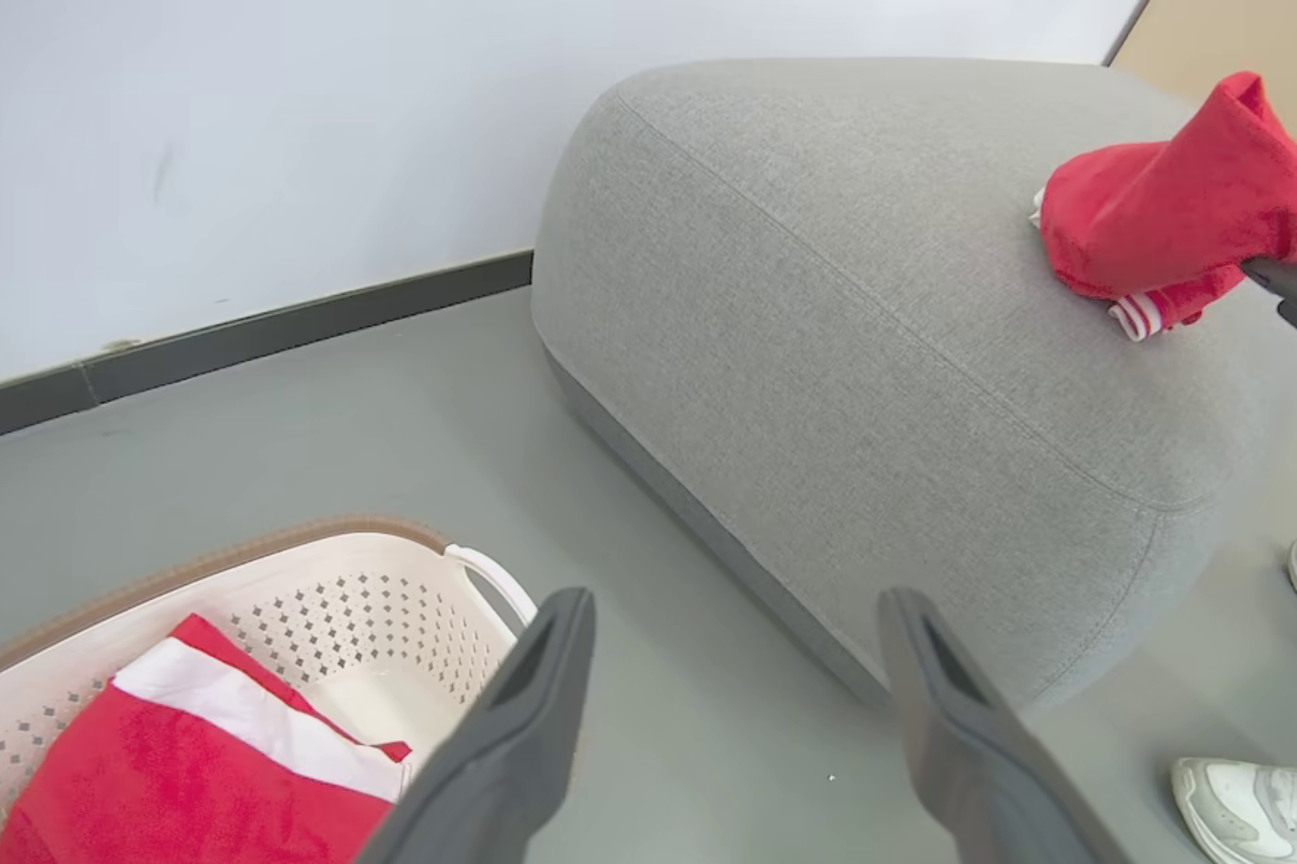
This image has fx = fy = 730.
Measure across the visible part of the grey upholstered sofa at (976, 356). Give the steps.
True span ~ 51.3 cm
Opposite edges: (686, 64), (1195, 578)
Apparent span = sqrt((1195 - 686)**2 + (578 - 64)**2) = 723 px
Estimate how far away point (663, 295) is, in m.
0.529
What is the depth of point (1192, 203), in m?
0.349
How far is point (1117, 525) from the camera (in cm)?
40.6
